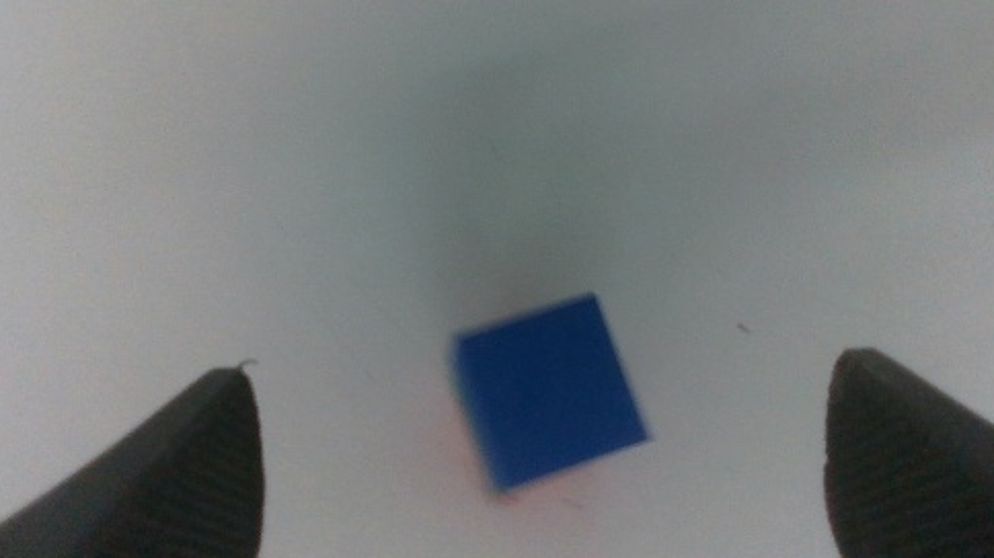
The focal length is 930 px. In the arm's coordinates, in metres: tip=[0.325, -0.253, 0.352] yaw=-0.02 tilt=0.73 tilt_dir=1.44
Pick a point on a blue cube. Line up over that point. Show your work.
Blue cube: pixel (551, 394)
Where the gripper would land: (472, 498)
Error right in the picture: about 0.020 m
Error up in the picture: about 0.026 m
Picture right, in the arm's axes = (cos(yaw), sin(yaw)) = (cos(-0.02), sin(-0.02)) = (1.000, -0.020)
Picture up, in the arm's axes = (-sin(yaw), cos(yaw)) = (0.020, 1.000)
Move = error right * picture right + error up * picture up = 0.020 * (1.000, -0.020) + 0.026 * (0.020, 1.000) = (0.021, 0.026) m
Goal = tip + move = (0.325, -0.253) + (0.021, 0.026) = (0.346, -0.227) m
Length of the move = sqrt(0.021^2 + 0.026^2) = 0.033 m
Lined up before the move (within 0.02 m)? 0.033 >= 0.02, so no
